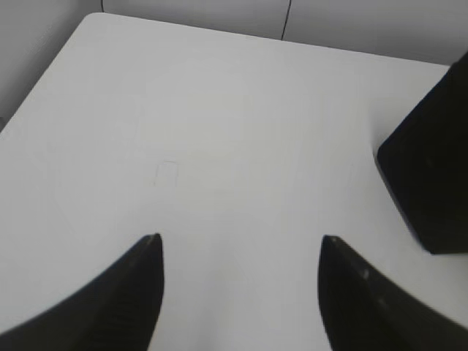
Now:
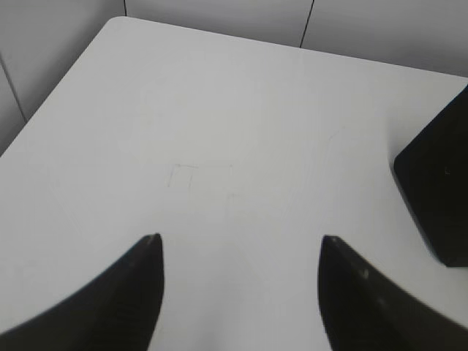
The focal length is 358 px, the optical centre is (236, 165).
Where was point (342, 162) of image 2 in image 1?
[327, 155]
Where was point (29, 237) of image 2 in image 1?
[12, 245]
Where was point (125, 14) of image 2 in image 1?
[102, 10]
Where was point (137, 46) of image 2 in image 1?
[116, 43]
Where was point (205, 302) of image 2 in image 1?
[196, 302]
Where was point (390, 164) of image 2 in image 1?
[374, 155]
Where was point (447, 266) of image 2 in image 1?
[433, 254]
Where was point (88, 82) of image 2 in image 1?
[66, 82]
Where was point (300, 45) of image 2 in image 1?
[282, 37]
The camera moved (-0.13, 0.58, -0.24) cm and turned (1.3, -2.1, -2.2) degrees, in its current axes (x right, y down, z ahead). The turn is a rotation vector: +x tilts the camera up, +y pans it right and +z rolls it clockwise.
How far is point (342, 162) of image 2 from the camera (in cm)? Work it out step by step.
Match in image 1: (327, 155)
Lens distortion: small
Without the rotation = (327, 155) rotated by (-1.3, 2.1, 2.2) degrees = (341, 167)
Disparity in y = 167 - 162 = 5 px, too small to triangulate
Estimated depth ~ 45.2 cm
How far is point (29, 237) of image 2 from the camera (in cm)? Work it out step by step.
Match in image 1: (12, 245)
Lens distortion: small
Without the rotation = (12, 245) rotated by (-1.3, 2.1, 2.2) degrees = (26, 243)
Disparity in y = 243 - 237 = 6 px, too small to triangulate
Estimated depth ~ 33.7 cm
